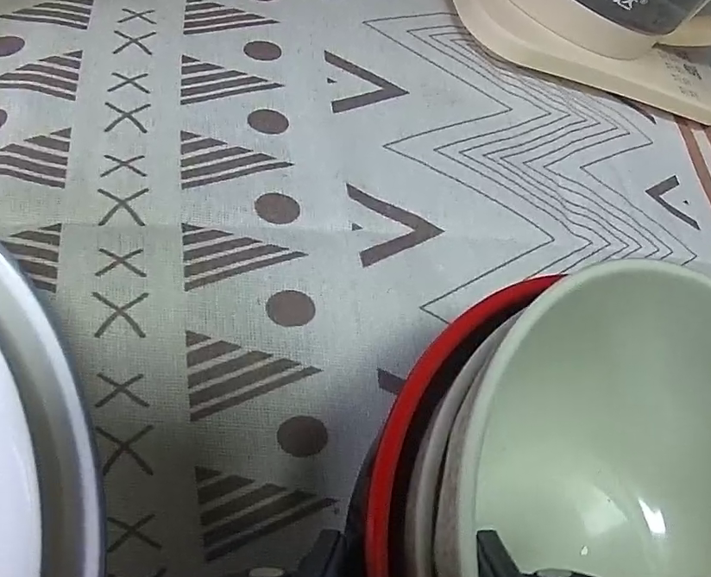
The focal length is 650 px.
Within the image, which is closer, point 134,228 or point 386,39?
point 134,228

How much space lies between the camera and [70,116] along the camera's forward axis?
0.784ft

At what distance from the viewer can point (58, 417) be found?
0.487 feet

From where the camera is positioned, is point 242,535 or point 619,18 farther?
point 619,18

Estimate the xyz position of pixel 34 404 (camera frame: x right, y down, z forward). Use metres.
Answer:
(-0.083, 0.027, 0.148)

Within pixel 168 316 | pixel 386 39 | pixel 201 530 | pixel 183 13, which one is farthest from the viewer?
pixel 386 39

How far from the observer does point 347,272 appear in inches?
9.71

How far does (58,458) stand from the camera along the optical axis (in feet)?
0.473

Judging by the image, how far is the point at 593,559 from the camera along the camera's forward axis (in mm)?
192

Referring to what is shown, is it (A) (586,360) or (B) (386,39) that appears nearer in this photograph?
(A) (586,360)

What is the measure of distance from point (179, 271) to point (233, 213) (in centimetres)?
3.4

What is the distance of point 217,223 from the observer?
0.239 m

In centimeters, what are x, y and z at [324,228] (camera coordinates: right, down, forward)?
(-1.3, -2.4, 25.5)

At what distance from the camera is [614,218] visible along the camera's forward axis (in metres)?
0.320

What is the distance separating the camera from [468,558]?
0.367ft

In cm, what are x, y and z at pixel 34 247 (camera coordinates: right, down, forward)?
(-11.3, -1.8, 20.8)

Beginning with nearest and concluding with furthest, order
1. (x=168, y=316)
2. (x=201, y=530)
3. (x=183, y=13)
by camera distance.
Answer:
1. (x=201, y=530)
2. (x=168, y=316)
3. (x=183, y=13)

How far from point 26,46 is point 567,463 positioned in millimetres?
280

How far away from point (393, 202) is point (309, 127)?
0.050m

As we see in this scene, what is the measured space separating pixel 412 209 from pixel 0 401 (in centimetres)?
18.2

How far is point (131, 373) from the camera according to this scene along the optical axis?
20.3cm

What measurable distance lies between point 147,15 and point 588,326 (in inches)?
9.47

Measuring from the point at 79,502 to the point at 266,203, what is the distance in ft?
0.465
